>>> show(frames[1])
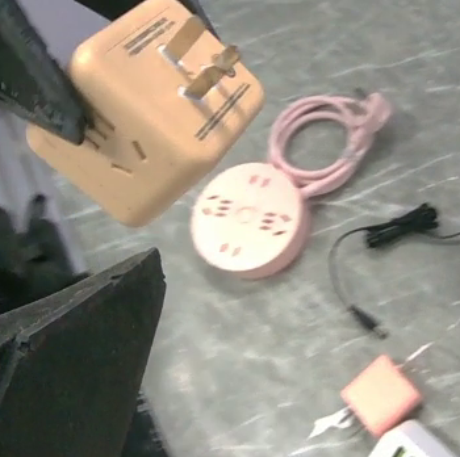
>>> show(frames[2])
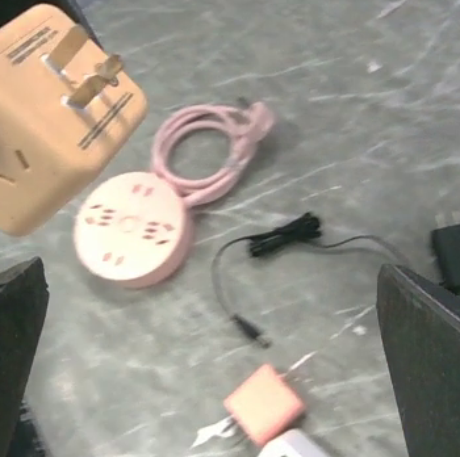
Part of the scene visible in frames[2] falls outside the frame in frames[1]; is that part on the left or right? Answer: right
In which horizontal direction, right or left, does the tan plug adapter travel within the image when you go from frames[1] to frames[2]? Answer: left
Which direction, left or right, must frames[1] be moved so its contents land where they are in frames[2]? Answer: left
